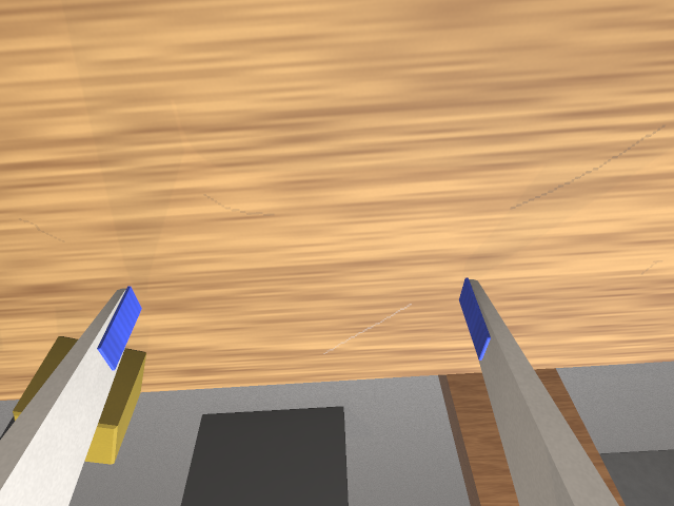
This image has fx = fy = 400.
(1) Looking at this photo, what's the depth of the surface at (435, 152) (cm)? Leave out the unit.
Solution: 9.8
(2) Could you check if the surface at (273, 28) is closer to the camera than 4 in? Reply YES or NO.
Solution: YES
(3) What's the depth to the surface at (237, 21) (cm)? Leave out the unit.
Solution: 7.9
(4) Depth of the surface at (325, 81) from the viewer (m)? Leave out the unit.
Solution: 0.087
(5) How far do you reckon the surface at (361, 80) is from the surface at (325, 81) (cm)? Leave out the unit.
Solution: 0.8
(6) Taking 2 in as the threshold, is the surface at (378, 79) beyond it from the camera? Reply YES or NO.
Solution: YES
